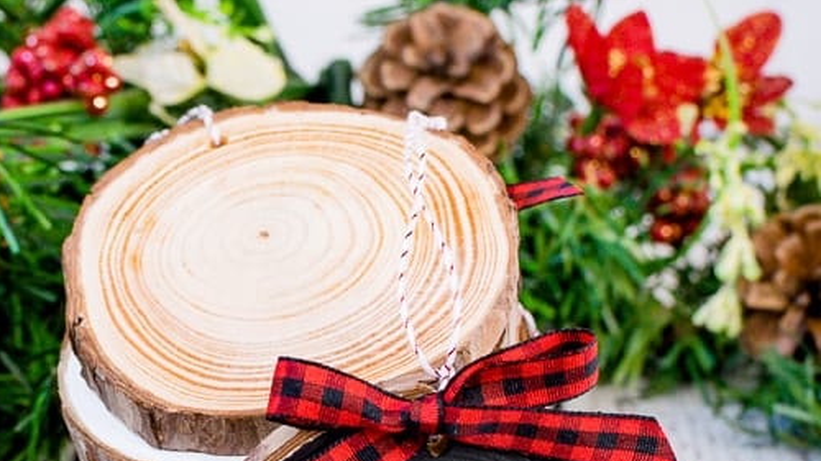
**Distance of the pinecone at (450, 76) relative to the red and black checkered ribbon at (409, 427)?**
Approx. 0.174m.

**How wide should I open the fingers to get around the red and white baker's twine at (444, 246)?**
Approx. 0.009m.

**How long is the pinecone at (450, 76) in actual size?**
Approx. 0.039m.

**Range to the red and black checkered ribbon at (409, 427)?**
Approx. 0.454m.

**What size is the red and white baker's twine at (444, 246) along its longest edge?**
Approx. 0.052m.

